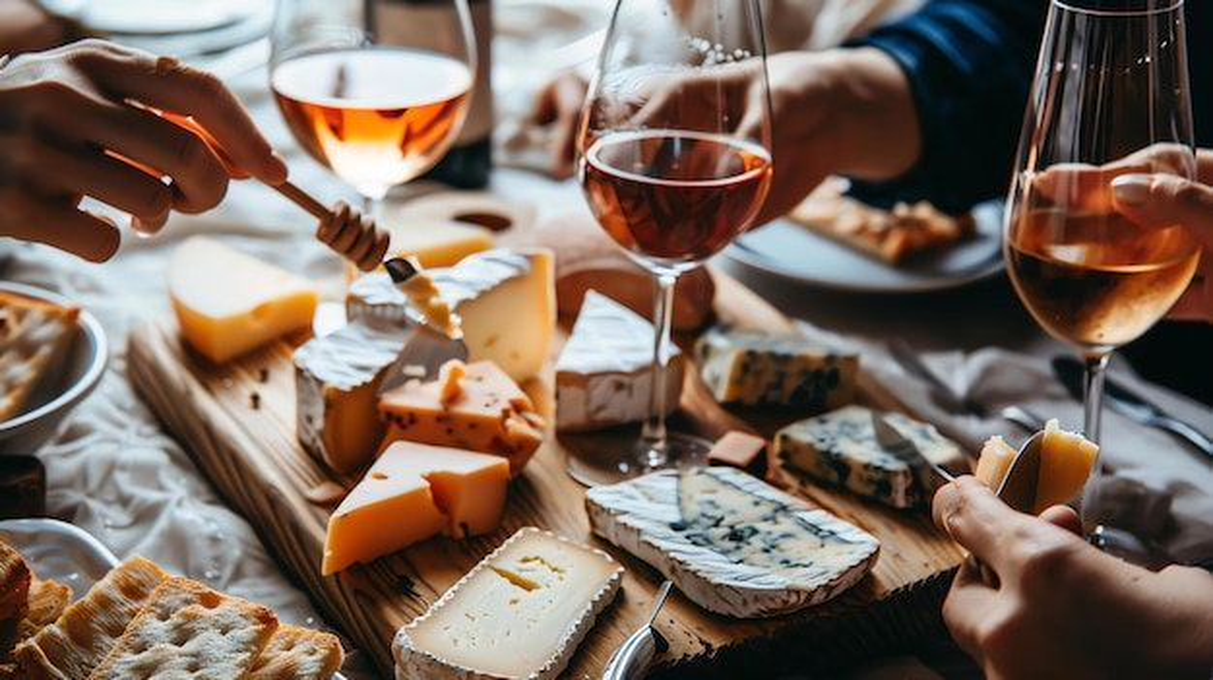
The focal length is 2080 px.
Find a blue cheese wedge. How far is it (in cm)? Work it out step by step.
Location: (733, 541)
Edges: (586, 502), (865, 572)
Size in pixels = √((865 − 586)² + (572 − 502)²) = 288 px
Real size ≈ 13.8 cm
Depth = focal length × real size ÷ size in pixels = 2080 × 13.8 ÷ 288 = 99.7 cm
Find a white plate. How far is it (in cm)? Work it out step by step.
Location: (867, 270)
Edges: (725, 254), (1000, 258)
Size in pixels = √((1000 − 725)² + (258 − 254)²) = 275 px
Real size ≈ 17.4 cm
Depth = focal length × real size ÷ size in pixels = 2080 × 17.4 ÷ 275 = 131.6 cm
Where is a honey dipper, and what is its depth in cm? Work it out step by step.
Location: (332, 221)
Edges: (159, 111), (384, 254)
Size in pixels = √((384 − 159)² + (254 − 111)²) = 267 px
Real size ≈ 12.7 cm
Depth = focal length × real size ÷ size in pixels = 2080 × 12.7 ÷ 267 = 98.9 cm
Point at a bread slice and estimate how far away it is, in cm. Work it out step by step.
Location: (878, 223)
Edges: (791, 210), (967, 237)
Size in pixels = √((967 − 791)² + (237 − 210)²) = 178 px
Real size ≈ 11.5 cm
Depth = focal length × real size ÷ size in pixels = 2080 × 11.5 ÷ 178 = 134.4 cm
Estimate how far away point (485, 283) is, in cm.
115.0
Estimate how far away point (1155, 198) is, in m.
0.952
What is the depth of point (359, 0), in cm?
118.3
